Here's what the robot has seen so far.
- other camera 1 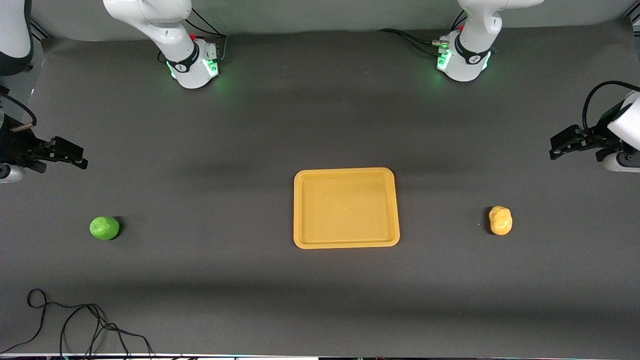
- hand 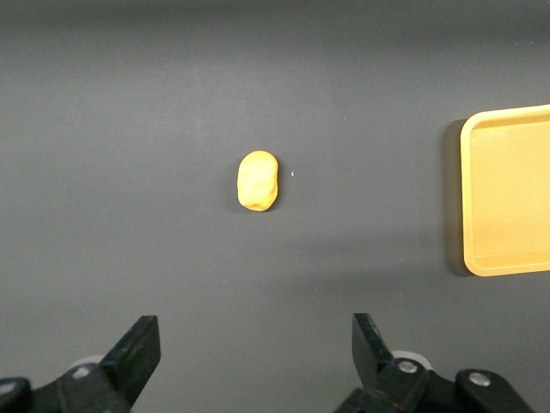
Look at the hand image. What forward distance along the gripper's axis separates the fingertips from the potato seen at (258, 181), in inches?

13.9 inches.

